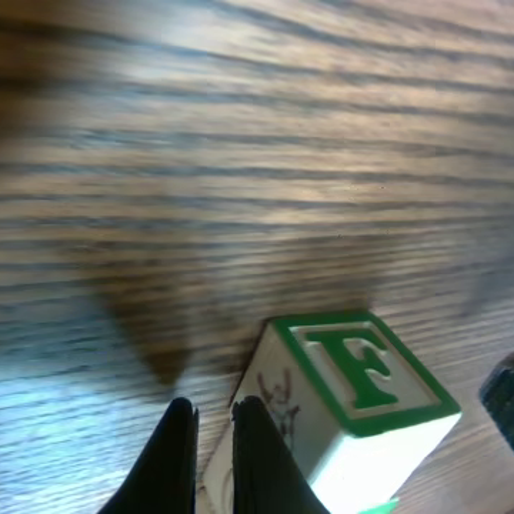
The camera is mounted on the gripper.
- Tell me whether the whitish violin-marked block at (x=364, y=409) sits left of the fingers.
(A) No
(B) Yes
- A
